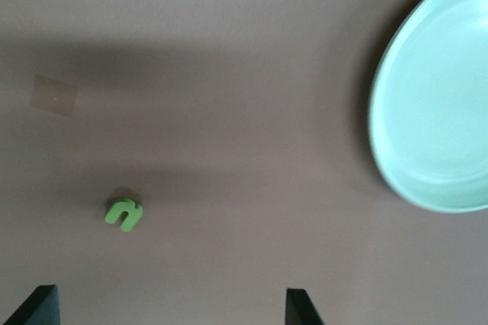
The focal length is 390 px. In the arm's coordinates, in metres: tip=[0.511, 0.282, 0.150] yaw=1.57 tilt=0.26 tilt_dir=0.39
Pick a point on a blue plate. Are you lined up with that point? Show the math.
Blue plate: pixel (443, 104)
Going straight down, the gripper lands at: (165, 164)
Gap right in the picture: about 0.222 m
Gap up in the picture: about 0.043 m
Picture right, in the arm's axes = (cos(yaw), sin(yaw)) = (cos(1.57), sin(1.57)) = (0.001, 1.000)
Picture up, in the arm's axes = (-sin(yaw), cos(yaw)) = (-1.000, 0.001)
Move = gap right * picture right + gap up * picture up = 0.222 * (0.001, 1.000) + 0.043 * (-1.000, 0.001) = (-0.043, 0.222) m
New position = tip + move = (0.511, 0.282) + (-0.043, 0.222) = (0.468, 0.504) m
Distance to move = sqrt((-0.043)^2 + 0.222^2) = 0.226 m
Lined up (within 0.02 m)? 0.226 >= 0.02, so no
